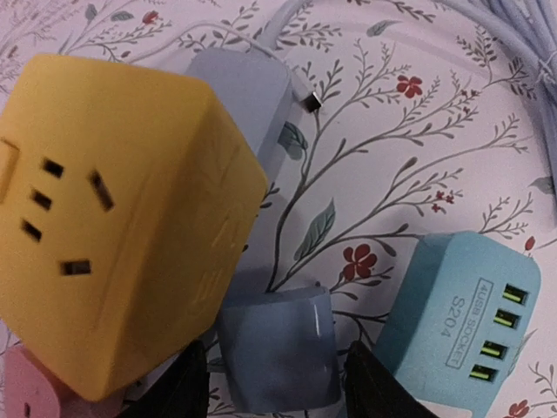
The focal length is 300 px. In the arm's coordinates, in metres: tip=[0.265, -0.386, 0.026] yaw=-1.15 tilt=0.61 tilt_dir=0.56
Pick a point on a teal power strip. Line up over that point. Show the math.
Teal power strip: at (451, 337)
Spot straight below the gripper: (276, 358)
Gap right in the image ≈ 0.060 m
Gap up in the image ≈ 0.007 m
Image right, in the arm's axes = (cos(yaw), sin(yaw)) = (cos(-1.15), sin(-1.15)) = (0.408, -0.913)
Image up, in the arm's axes = (-sin(yaw), cos(yaw)) = (0.913, 0.408)
Move = gap right * image right + gap up * image up = 0.060 * (0.408, -0.913) + 0.007 * (0.913, 0.408) = (0.031, -0.052) m
Goal = tip + move = (0.265, -0.386) + (0.031, -0.052) = (0.296, -0.438) m
Distance to move = sqrt(0.031^2 + (-0.052)^2) = 0.061 m
Lined up before moving (within 0.02 m)? 0.061 >= 0.02, so no
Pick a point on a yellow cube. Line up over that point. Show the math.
Yellow cube: at (134, 183)
Spot straight below the gripper: (276, 358)
Gap right in the image ≈ -0.015 m
Gap up in the image ≈ 0.046 m
Image right, in the arm's axes = (cos(yaw), sin(yaw)) = (cos(-1.15), sin(-1.15)) = (0.408, -0.913)
Image up, in the arm's axes = (-sin(yaw), cos(yaw)) = (0.913, 0.408)
Move = gap right * image right + gap up * image up = -0.015 * (0.408, -0.913) + 0.046 * (0.913, 0.408) = (0.036, 0.032) m
Goal = tip + move = (0.265, -0.386) + (0.036, 0.032) = (0.301, -0.354) m
Distance to move = sqrt(0.036^2 + 0.032^2) = 0.048 m
Lined up before moving (within 0.02 m)? 0.048 >= 0.02, so no
